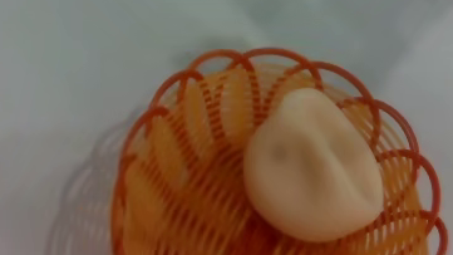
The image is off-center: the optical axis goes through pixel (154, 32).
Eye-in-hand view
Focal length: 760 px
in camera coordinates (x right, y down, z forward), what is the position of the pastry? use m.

0.065, 0.057, 0.322

